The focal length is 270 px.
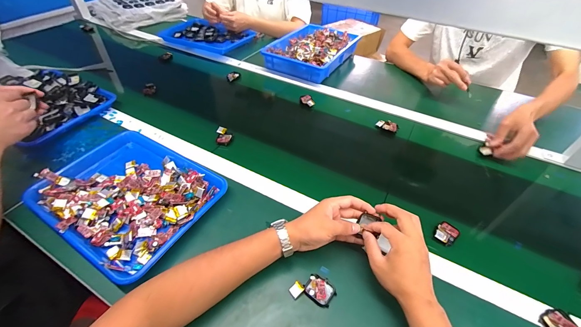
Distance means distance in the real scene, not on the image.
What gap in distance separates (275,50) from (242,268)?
0.75 metres

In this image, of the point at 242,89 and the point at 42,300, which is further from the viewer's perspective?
the point at 242,89

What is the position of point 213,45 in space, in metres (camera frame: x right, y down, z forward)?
(-0.290, -0.447, 1.010)

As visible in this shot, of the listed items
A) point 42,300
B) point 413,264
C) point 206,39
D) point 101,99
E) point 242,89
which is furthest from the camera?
point 242,89

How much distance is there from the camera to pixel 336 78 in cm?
94.8

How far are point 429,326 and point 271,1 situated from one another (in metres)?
1.22

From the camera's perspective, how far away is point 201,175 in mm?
547

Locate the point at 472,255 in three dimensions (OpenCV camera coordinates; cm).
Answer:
(46.4, 23.5, 68.2)

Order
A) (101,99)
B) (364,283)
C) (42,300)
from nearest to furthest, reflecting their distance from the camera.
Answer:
(364,283)
(42,300)
(101,99)

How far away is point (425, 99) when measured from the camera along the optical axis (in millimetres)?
872

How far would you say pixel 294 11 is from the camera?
112.6 centimetres

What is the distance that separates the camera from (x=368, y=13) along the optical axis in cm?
242.1

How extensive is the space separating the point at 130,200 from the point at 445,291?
57.4 cm

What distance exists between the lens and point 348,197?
1.463ft

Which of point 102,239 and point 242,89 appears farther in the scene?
point 242,89

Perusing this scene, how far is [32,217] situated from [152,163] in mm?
247

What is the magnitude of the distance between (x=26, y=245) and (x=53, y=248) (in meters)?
0.05

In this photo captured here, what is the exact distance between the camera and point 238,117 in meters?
1.25

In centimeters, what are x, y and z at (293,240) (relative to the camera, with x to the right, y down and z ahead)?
(0.4, 12.2, 42.3)

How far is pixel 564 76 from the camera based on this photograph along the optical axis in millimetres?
715

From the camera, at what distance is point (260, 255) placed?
40.9cm

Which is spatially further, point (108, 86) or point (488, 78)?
point (108, 86)

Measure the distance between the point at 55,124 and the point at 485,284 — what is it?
39.52 inches
